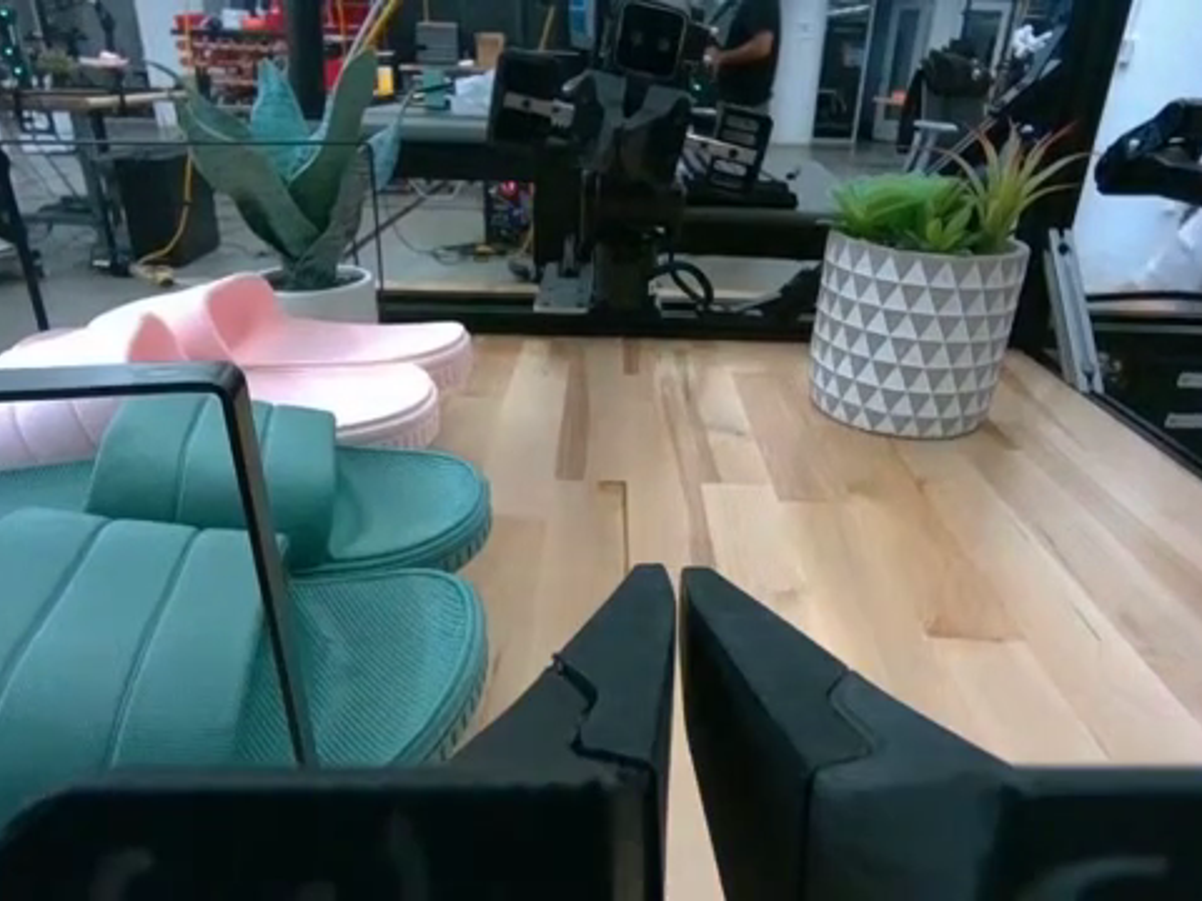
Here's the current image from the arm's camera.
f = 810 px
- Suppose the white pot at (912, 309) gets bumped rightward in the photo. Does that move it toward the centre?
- no
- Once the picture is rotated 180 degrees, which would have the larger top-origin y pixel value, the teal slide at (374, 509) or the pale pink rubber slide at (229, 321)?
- the pale pink rubber slide
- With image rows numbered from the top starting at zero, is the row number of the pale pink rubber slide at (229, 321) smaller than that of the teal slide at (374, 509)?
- yes
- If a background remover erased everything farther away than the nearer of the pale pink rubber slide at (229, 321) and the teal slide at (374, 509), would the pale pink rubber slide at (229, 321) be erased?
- yes
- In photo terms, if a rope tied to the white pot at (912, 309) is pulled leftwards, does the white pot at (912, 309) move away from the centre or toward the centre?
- toward the centre
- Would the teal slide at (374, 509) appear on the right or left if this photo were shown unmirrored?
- left
